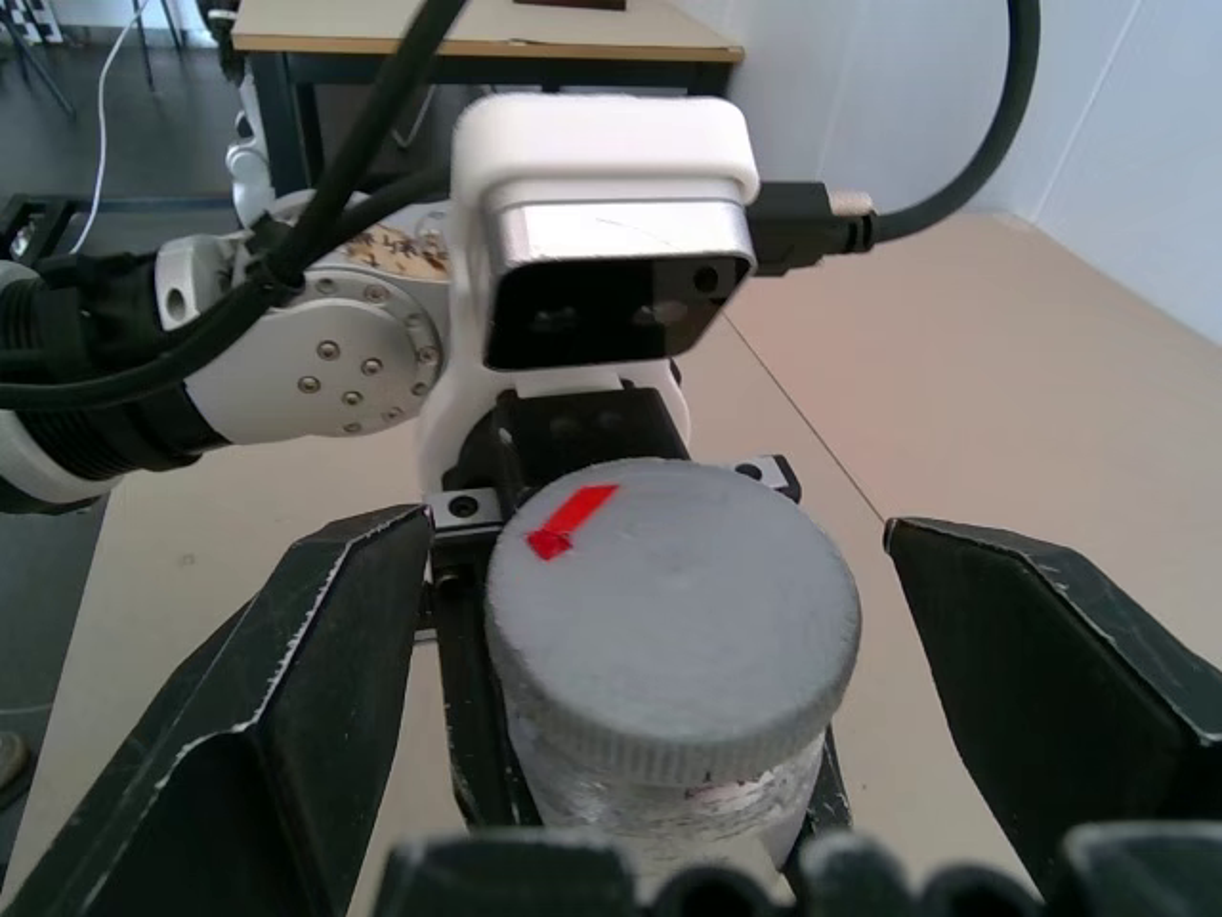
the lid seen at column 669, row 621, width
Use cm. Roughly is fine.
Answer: around 4 centimeters
